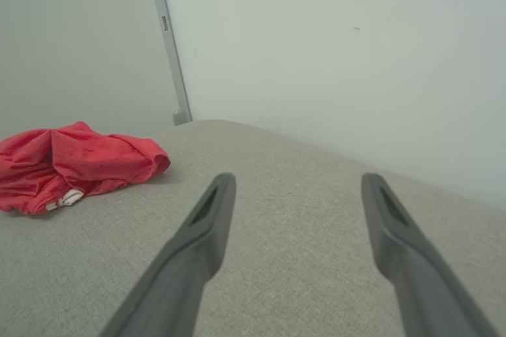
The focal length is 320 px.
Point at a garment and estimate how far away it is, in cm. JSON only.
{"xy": [49, 162], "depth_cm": 38.1}
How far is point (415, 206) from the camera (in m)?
0.366
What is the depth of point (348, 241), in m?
0.311
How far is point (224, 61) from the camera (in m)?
0.817
